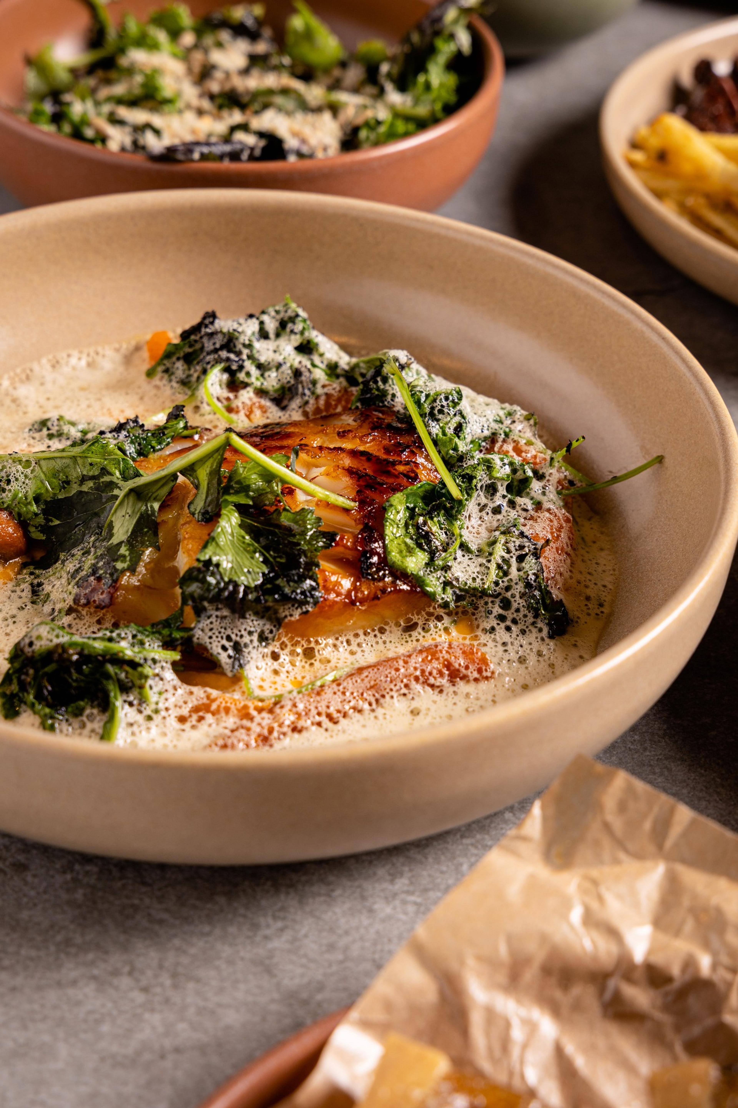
- estimated 3D distance, the green herb stem at pixel <240, 449> to the spot at pixel <146, 566>: 4.0 cm
- estimated 3D distance, the spot at pixel <588, 858> to the spot at pixel <640, 464>: 14.4 cm
- depth to the spot at pixel <588, 858>: 31.5 cm
- the spot at pixel <640, 464> depth from viewpoint: 42.2 cm
- farther target (the spot at pixel <198, 852>, the spot at pixel <146, 566>): The spot at pixel <146, 566>
- range to the green herb stem at pixel <240, 449>: 37.7 cm
